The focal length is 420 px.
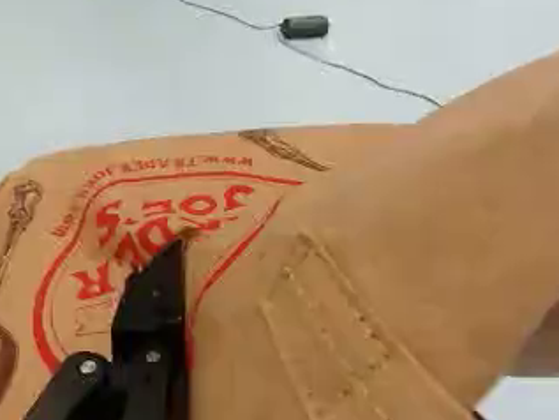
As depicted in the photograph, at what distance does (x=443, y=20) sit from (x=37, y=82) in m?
1.76

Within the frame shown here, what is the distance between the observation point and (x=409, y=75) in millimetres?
1724

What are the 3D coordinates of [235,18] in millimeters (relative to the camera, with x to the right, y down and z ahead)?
(-202, -877, 1888)

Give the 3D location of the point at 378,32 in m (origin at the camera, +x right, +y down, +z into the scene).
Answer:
(0.406, -0.760, 1.895)

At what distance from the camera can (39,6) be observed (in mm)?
1847

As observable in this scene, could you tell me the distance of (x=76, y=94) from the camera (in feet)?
4.83

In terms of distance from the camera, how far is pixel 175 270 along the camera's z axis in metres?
0.17

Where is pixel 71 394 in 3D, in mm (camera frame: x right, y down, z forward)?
(-56, 51, 108)

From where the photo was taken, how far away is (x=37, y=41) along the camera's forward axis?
1.66 meters

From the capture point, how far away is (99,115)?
1411mm

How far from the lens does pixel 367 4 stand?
6.715 ft

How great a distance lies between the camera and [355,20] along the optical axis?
1948 mm

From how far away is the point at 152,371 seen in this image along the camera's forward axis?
120 mm

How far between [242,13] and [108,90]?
0.78 m
